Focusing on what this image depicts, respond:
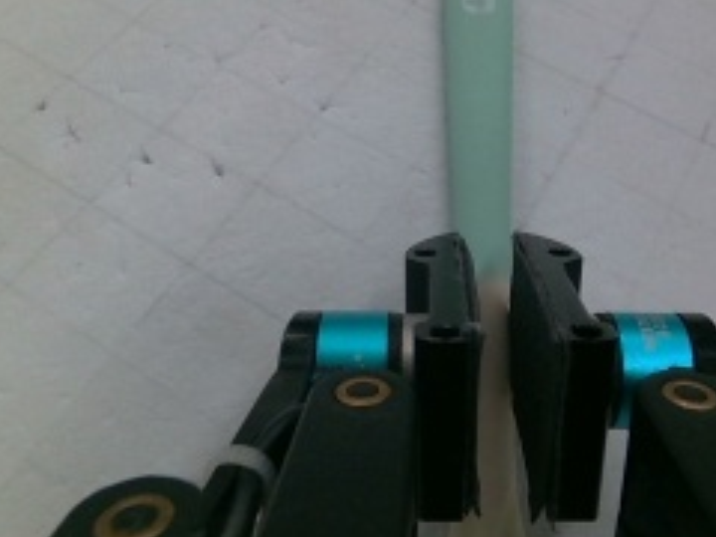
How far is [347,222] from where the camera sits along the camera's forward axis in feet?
0.41

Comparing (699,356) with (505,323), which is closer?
(699,356)

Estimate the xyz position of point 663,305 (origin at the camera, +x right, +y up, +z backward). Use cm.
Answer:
(5.7, -0.7, -11.5)

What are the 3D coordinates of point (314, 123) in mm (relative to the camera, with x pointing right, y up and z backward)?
(-8, 30, -133)

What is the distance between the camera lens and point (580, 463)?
7.4cm

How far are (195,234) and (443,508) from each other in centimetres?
7.0

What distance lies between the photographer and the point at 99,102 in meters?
0.14

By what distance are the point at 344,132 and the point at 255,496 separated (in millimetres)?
86

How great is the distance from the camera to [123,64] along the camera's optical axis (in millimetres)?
141

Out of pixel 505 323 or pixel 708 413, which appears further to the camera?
pixel 505 323

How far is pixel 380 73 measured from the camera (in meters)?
0.14

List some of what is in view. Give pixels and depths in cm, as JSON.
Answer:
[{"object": "spatula", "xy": [478, 96], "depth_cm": 13.3}]

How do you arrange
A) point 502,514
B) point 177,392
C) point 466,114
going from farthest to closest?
point 466,114 → point 177,392 → point 502,514

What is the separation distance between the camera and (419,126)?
0.13m

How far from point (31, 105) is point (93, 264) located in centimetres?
4.0

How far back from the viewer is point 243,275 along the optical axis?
0.12 metres

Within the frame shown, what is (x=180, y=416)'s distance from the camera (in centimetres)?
10.9

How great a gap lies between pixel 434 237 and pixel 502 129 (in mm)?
38
